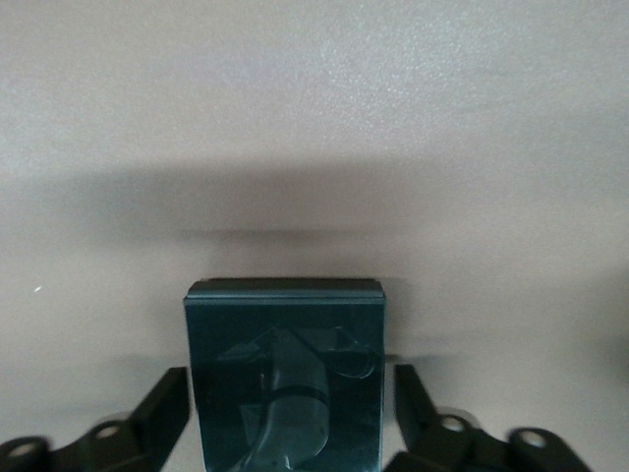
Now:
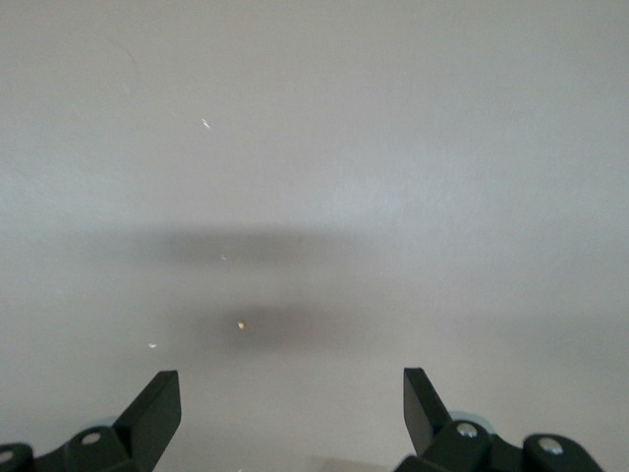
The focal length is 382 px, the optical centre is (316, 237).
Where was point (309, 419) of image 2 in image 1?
[149, 139]
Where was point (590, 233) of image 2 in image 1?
out of view
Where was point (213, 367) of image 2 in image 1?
out of view
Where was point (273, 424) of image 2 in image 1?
[67, 167]
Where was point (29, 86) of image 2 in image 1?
out of view
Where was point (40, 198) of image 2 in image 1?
out of view
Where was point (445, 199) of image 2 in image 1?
out of view
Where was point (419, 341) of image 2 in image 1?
out of view
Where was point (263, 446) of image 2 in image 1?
[61, 228]
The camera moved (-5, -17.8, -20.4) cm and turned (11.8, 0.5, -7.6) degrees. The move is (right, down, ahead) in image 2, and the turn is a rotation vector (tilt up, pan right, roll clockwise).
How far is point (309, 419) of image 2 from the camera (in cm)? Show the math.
In image 1: (149, 139)
Lens distortion: small
With the camera's turn undone = (149, 139) rotated by (-11.8, -0.5, 7.6) degrees = (160, 199)
Disparity in y = 199 - 419 = -220 px
Pixels from centre = 199 - 237 = -38 px
Depth = (focal length * move down - pixels from centre * move ahead) / disparity = (382 * (-17.8) - (-38) * (-20.4)) / (-220) = (-6799.6 - 775.2) / (-220) = -7574.8 / (-220) = 34.4 cm
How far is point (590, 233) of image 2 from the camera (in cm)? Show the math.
In image 1: out of view, so can't triangulate
Depth ~ 32.4 cm
